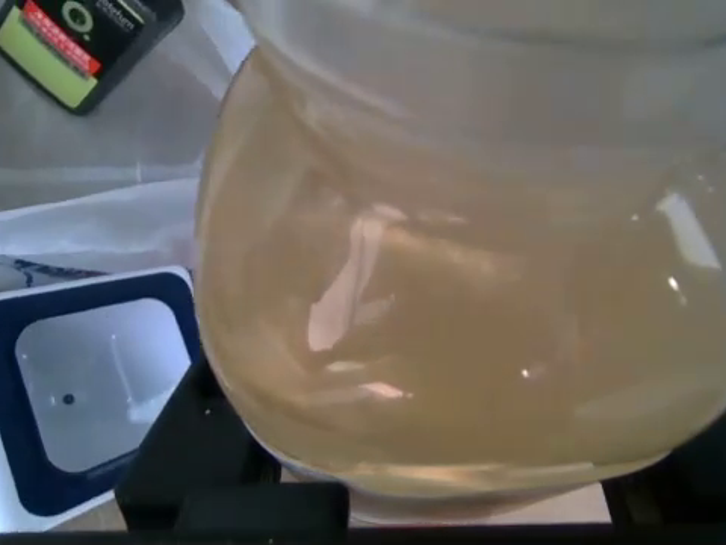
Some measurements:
camera to the scanner at x=77, y=377 distance pls
Answer in cm. Format: JSON -> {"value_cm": 20}
Would you say point x=93, y=179 or point x=114, y=445 is farther from the camera? Format: JSON -> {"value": "point x=93, y=179"}
depth of point x=79, y=409
Answer in cm. Format: JSON -> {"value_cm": 20}
